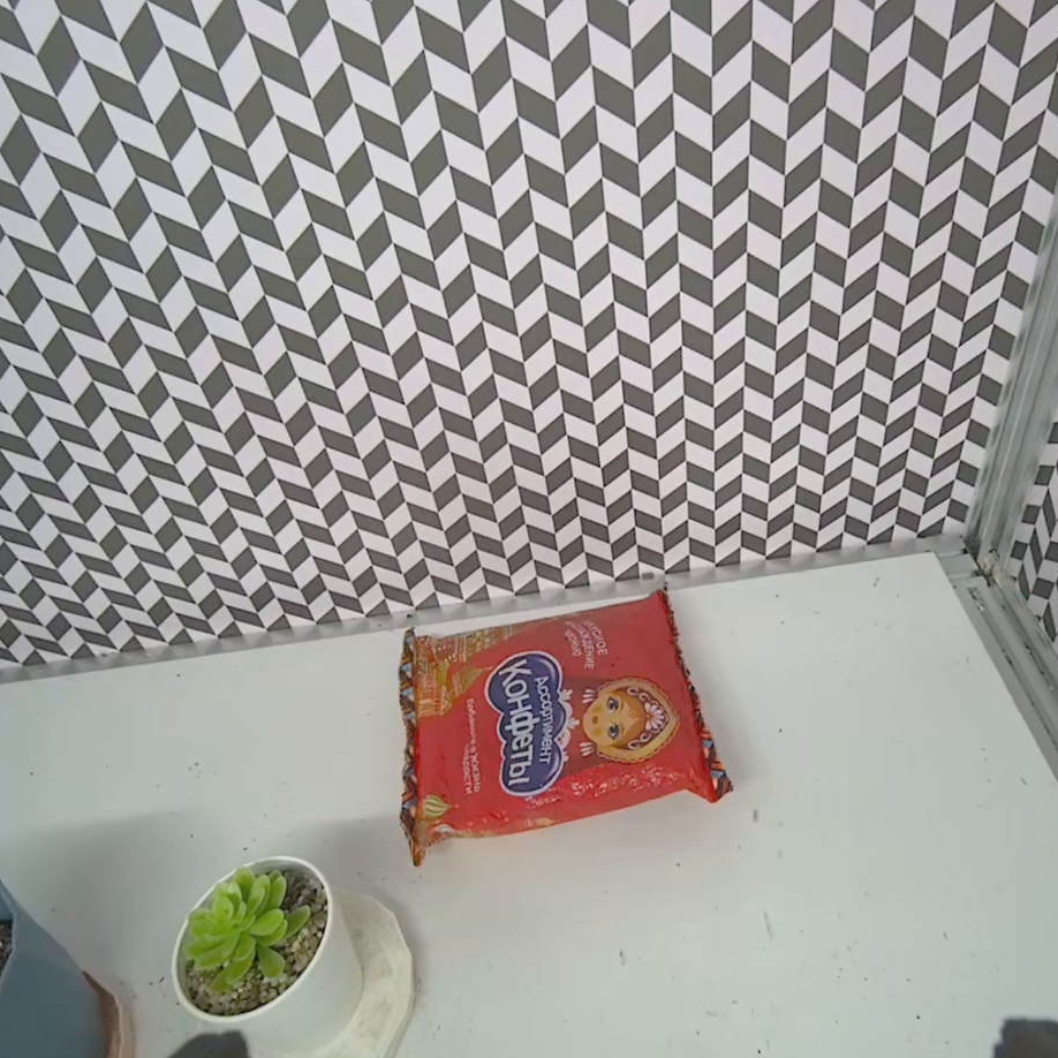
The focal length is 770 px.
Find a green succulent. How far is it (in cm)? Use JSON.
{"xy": [236, 922], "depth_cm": 44.4}
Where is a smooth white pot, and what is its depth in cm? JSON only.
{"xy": [299, 1024], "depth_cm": 43.7}
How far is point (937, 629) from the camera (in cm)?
65.8
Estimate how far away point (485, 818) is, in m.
0.536
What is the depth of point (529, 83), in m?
0.463
